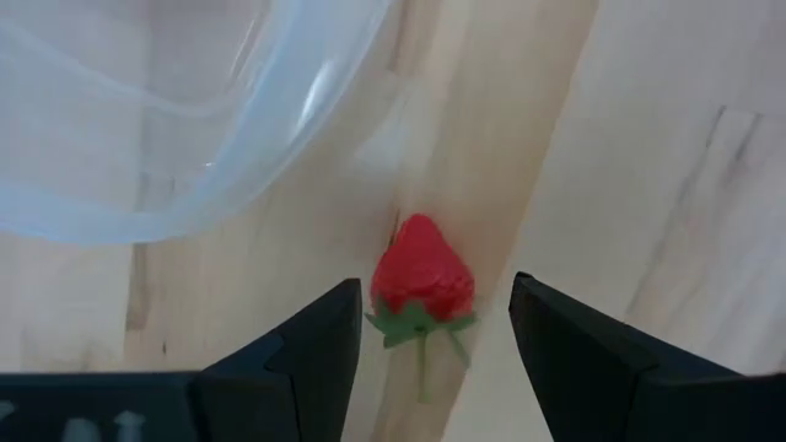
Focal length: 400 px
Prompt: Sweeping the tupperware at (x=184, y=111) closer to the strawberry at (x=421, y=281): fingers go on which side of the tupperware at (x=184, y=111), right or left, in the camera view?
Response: Left

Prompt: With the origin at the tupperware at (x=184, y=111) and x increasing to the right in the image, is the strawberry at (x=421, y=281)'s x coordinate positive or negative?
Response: Positive

